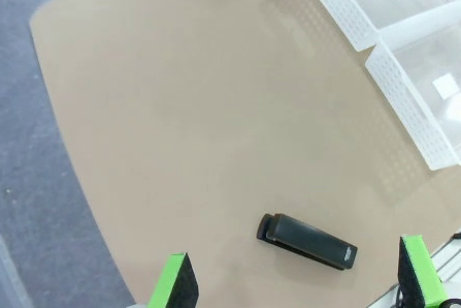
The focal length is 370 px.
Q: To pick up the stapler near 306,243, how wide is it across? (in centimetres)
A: About 3.6 centimetres across.
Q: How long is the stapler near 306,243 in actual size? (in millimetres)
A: Somewhere around 124 millimetres.
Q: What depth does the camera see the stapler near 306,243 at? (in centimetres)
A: The stapler near 306,243 sits about 41.1 centimetres away.
